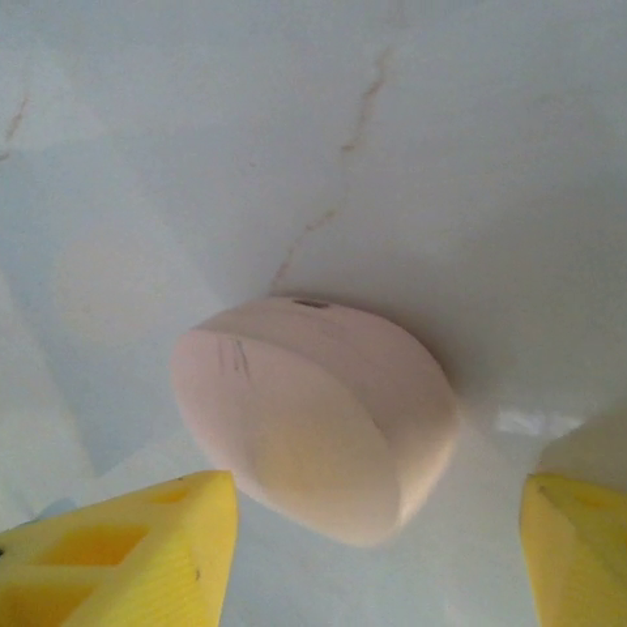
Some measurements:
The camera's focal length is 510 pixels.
The pink oval charging case measures 2.1 inches across.
Relative to the camera, the pink oval charging case sits at a depth of 3.1 inches.
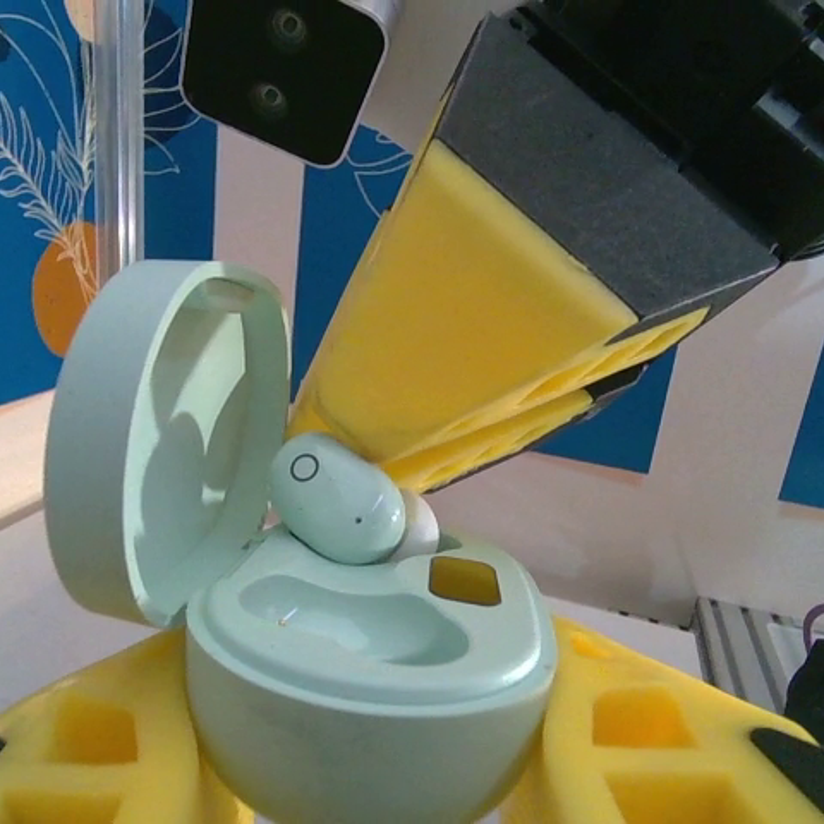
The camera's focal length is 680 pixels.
The mint earbud measures 0.5 inches across.
Relative to the camera, the mint green charging case sits at a depth of 2.7 inches.
